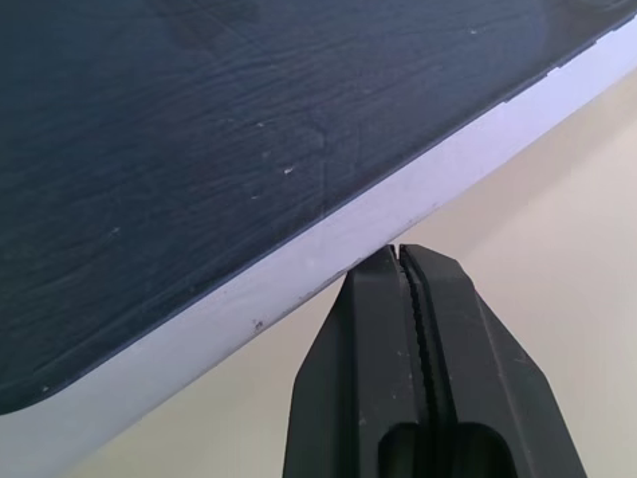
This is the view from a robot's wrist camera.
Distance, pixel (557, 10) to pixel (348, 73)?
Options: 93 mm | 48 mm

48 mm

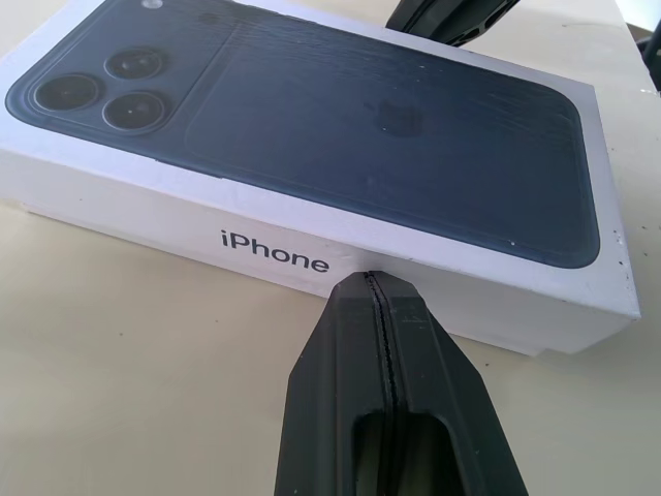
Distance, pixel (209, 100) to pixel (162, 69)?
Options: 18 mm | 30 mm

18 mm

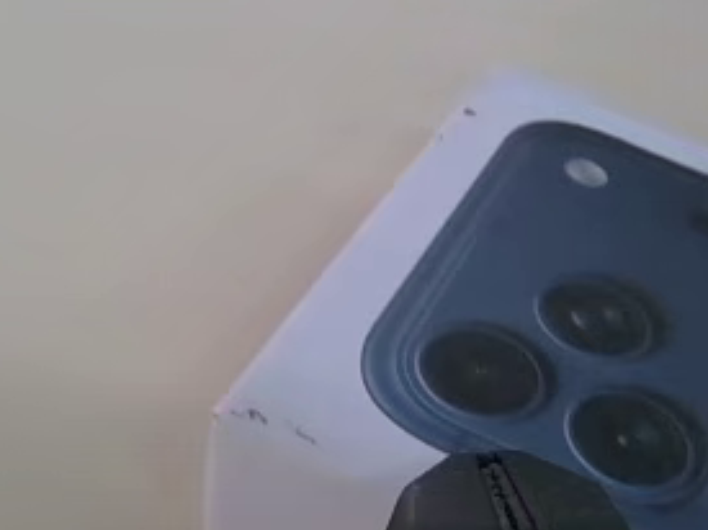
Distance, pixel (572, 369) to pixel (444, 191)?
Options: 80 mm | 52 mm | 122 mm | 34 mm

34 mm

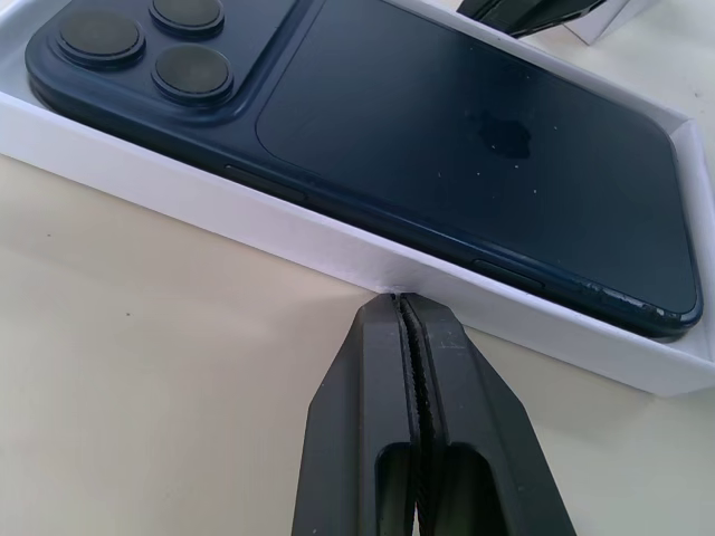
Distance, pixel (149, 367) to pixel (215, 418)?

17 mm

